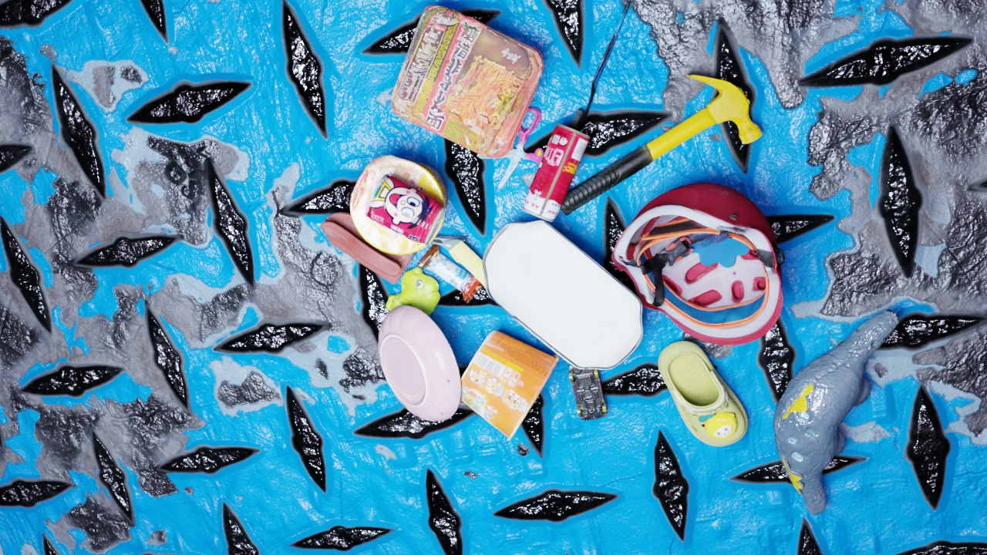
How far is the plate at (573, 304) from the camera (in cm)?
106.0
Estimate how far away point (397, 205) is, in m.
0.996
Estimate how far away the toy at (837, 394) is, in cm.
107.0
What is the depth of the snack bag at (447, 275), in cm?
111.6
